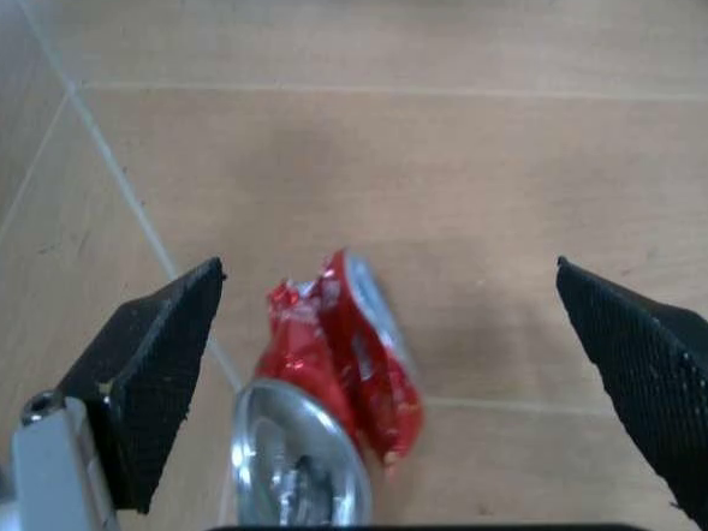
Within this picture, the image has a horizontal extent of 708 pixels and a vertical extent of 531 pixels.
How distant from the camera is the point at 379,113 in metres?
0.217

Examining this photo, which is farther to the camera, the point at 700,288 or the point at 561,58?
the point at 561,58

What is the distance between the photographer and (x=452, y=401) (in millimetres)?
157

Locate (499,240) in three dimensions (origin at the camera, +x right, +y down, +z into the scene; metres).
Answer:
(0.069, -0.009, 0.183)

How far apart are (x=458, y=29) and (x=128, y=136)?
0.203 metres

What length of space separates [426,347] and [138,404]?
117 mm

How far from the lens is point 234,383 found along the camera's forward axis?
0.534 ft

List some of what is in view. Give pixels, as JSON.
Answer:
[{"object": "crushed red can", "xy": [327, 395]}]

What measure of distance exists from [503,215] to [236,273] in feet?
0.425

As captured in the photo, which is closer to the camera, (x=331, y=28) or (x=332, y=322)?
(x=332, y=322)

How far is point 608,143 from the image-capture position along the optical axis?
0.203m

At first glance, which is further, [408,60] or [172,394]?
[408,60]

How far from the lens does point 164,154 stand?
0.212m

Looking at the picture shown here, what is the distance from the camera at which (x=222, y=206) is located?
197mm

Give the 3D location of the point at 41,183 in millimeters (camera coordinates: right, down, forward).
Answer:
(-172, -34, 208)

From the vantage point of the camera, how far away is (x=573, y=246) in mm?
181

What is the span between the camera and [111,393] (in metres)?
0.067

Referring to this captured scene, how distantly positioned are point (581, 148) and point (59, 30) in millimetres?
331
